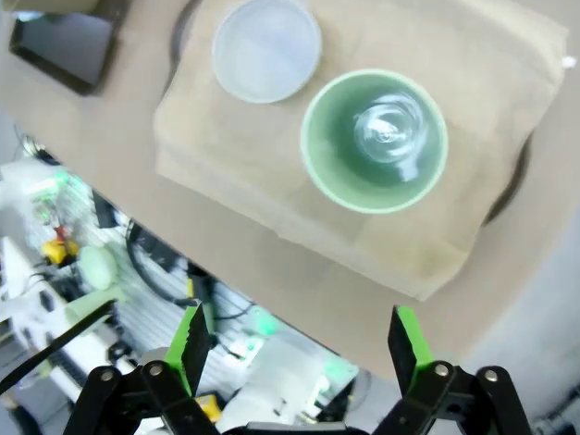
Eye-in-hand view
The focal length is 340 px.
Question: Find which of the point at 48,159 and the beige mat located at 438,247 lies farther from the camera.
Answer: The point at 48,159.

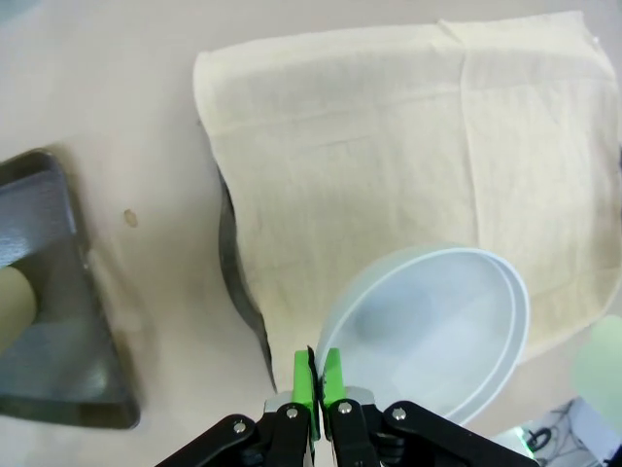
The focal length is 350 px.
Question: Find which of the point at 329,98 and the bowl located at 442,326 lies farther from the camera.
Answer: The point at 329,98.

